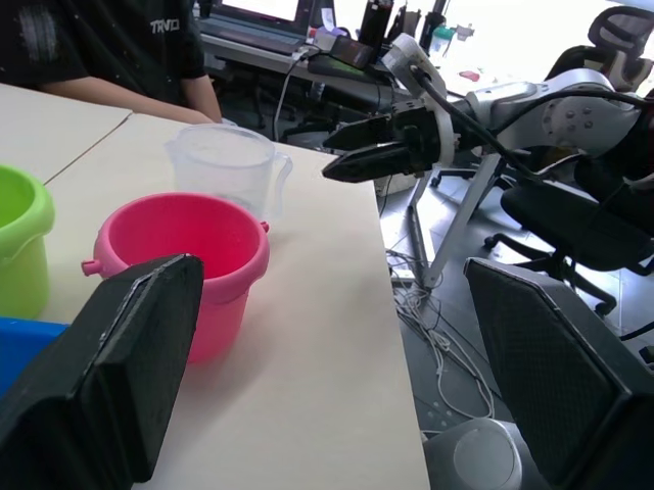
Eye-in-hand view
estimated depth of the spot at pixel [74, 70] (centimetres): 76
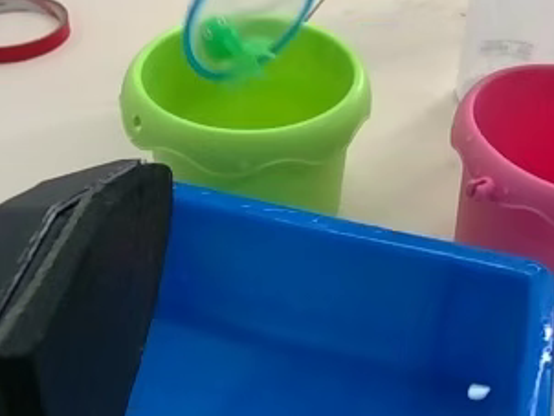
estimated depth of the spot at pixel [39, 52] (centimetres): 55
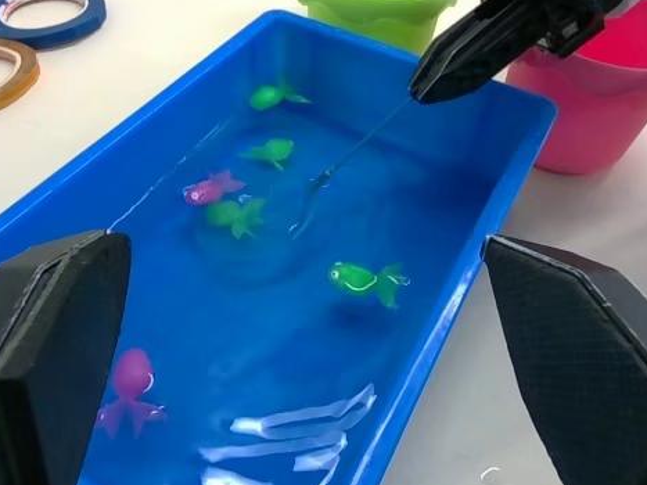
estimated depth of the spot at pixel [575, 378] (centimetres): 7
